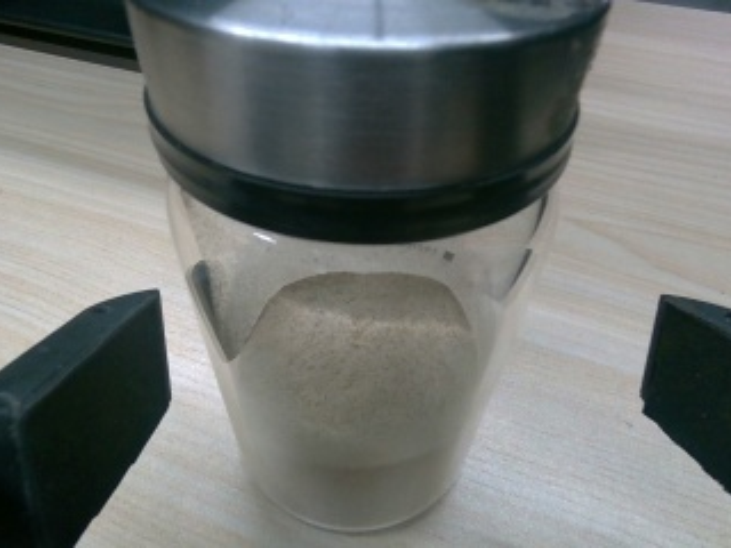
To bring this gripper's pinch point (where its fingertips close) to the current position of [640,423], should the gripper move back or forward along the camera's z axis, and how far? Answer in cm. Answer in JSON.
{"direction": "forward", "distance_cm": 3.1}

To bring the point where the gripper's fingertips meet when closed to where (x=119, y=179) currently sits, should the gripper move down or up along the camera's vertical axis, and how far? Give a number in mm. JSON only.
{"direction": "up", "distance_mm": 47}

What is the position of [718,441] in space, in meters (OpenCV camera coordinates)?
(0.054, 0.026, 0.076)

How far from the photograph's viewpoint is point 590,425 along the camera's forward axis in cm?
14.2

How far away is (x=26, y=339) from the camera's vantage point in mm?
153

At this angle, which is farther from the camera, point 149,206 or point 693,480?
point 149,206

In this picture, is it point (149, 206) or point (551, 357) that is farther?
point (149, 206)

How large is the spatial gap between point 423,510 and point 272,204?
0.094 meters

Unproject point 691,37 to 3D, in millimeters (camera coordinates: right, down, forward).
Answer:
(226, -164, 345)

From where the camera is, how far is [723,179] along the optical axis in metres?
0.229

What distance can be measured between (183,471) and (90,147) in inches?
6.68

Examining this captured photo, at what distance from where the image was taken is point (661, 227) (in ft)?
0.671

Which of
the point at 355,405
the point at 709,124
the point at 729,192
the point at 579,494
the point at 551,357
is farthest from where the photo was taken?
the point at 709,124

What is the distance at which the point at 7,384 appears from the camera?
5.8 cm

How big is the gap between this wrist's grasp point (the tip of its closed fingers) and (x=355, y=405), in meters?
0.037

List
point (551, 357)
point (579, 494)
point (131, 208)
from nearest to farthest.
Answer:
point (579, 494) < point (551, 357) < point (131, 208)

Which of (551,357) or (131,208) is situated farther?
(131,208)

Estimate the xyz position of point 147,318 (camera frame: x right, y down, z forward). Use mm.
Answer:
(-35, 7, 80)

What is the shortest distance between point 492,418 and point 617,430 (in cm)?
3.6

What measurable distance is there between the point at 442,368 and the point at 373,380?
11 millimetres

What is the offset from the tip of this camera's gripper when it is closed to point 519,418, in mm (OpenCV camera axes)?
(37, 35, 31)

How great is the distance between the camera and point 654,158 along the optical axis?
0.239 m

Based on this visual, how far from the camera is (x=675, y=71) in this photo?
0.307 meters

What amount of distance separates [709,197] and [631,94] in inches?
3.68

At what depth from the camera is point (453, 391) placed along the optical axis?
8.6cm

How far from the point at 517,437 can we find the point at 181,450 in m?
0.092

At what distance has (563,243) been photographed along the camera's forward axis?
0.644 feet
